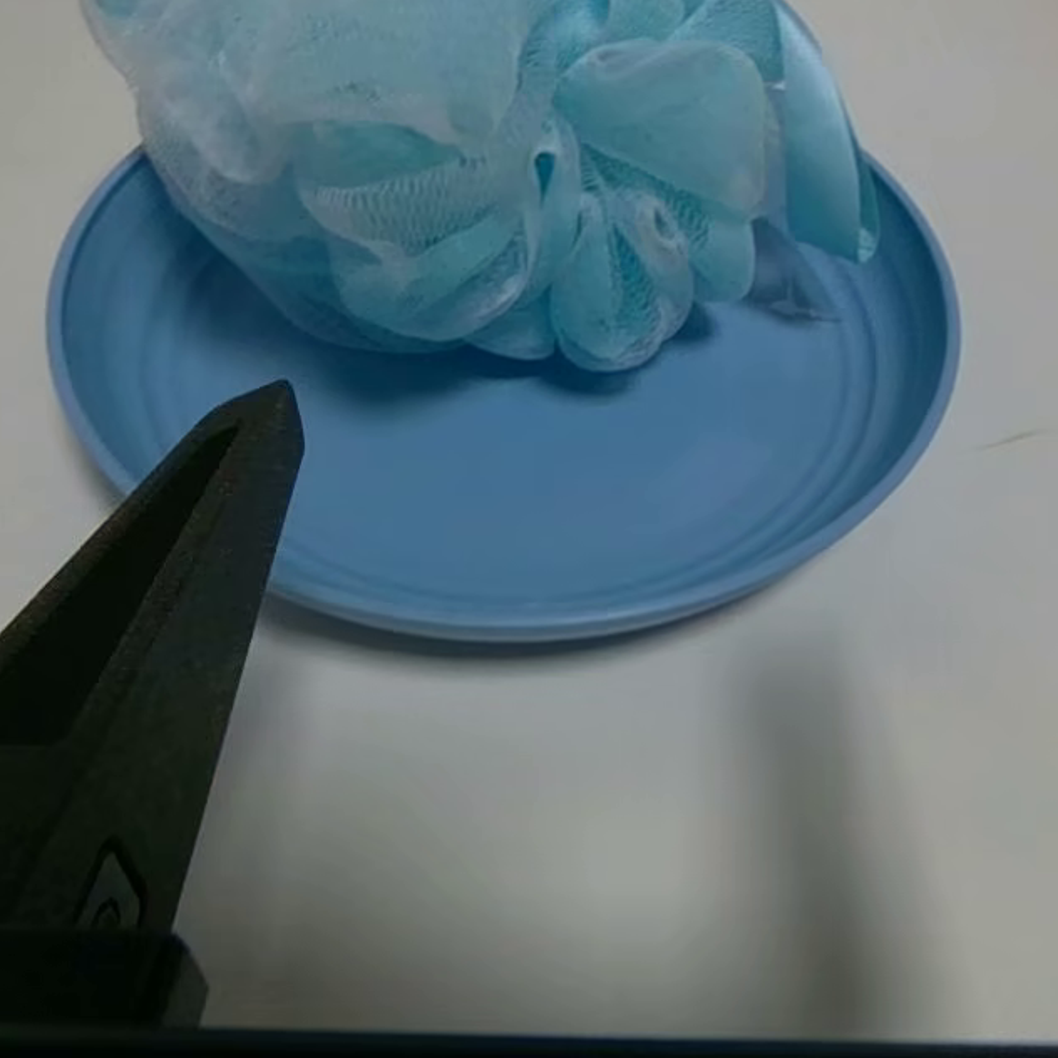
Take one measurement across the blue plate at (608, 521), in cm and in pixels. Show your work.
Real span ≈ 17.4 cm
Edges: (58, 398), (947, 404)
Span in pixels = sqrt((947 - 58)^2 + (404 - 398)^2) = 889 px
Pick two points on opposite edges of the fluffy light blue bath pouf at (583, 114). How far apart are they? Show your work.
Real span ≈ 13.9 cm
Edges: (136, 114), (846, 114)
Span in pixels = 846 - 136 = 710 px
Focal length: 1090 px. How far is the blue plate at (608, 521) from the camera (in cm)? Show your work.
Depth = focal length * real span / span in pixels = 1090 * 17.4 / 889 = 21.3 cm
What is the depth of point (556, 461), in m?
0.237
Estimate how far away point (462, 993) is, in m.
0.168
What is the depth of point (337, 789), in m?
0.189
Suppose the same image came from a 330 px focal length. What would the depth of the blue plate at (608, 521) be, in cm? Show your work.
Depth = focal length * real span / span in pixels = 330 * 17.4 / 889 = 6.5 cm
